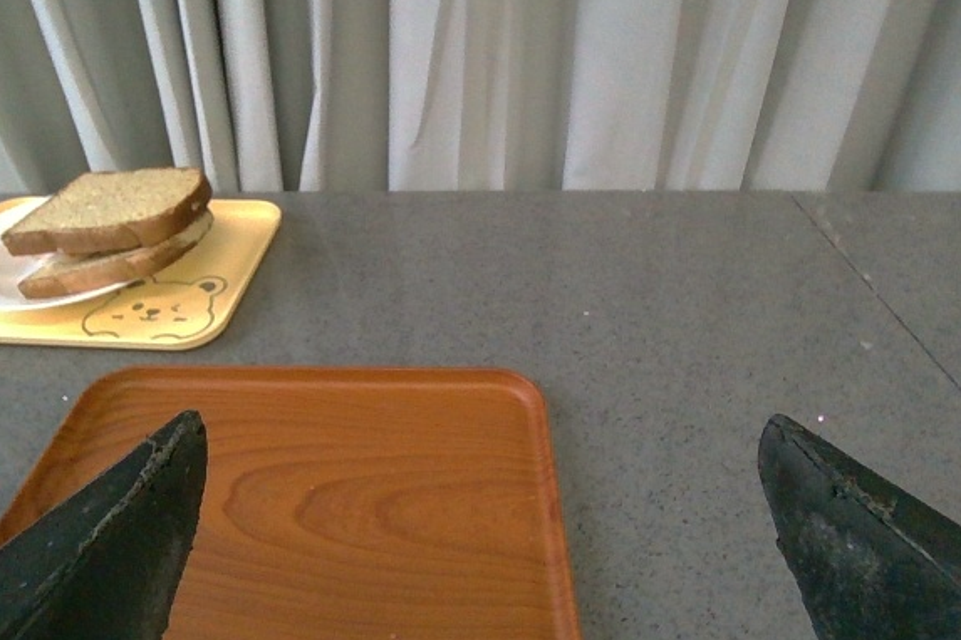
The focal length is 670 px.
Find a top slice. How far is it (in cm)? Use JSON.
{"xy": [109, 211], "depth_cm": 52.5}
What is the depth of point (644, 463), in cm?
40.3
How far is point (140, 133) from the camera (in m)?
0.717
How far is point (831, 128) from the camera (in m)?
0.645
